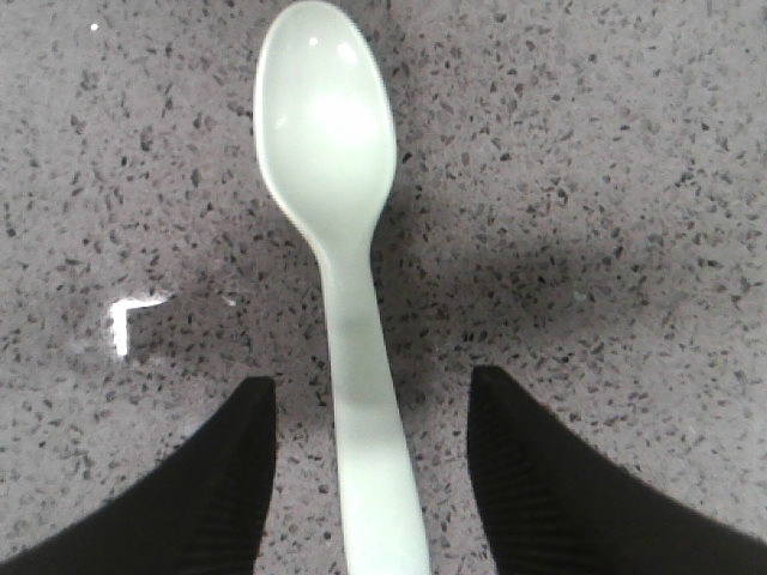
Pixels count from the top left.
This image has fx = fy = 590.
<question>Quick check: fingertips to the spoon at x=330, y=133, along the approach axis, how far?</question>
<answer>3.8 centimeters</answer>
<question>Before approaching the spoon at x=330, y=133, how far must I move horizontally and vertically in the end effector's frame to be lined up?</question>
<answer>left by 0.9 centimeters, up by 5.0 centimeters</answer>
